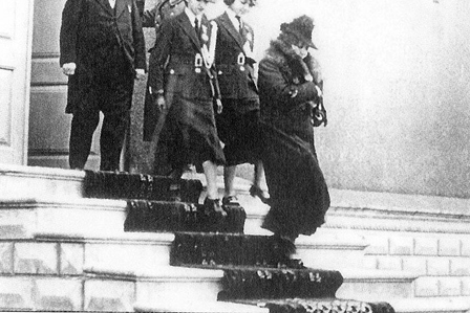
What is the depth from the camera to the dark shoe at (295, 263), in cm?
689.1
